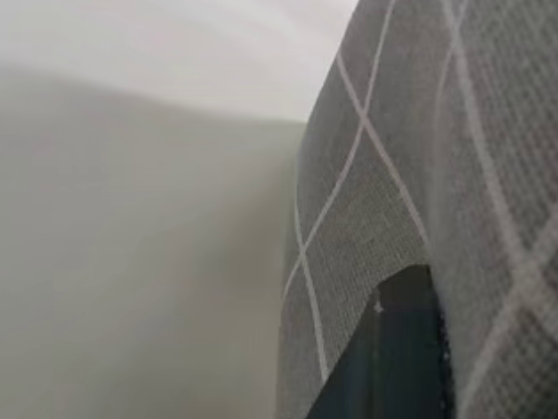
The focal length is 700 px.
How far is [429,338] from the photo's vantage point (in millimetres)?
67

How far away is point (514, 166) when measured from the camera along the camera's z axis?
0.204 ft

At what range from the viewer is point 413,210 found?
0.324 ft

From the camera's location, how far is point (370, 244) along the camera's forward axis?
0.364 feet

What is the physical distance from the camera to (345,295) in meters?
0.12

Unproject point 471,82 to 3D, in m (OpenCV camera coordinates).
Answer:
(0.021, -0.014, 0.074)

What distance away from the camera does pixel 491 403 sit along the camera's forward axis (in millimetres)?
58

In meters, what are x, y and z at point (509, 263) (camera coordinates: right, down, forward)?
(0.020, 0.005, 0.060)

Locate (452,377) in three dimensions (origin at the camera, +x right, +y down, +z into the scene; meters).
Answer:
(0.016, 0.016, 0.064)

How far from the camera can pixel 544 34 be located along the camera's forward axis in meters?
0.06

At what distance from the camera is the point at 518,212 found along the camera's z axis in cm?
6.0

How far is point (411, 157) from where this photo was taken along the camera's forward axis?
0.336 feet
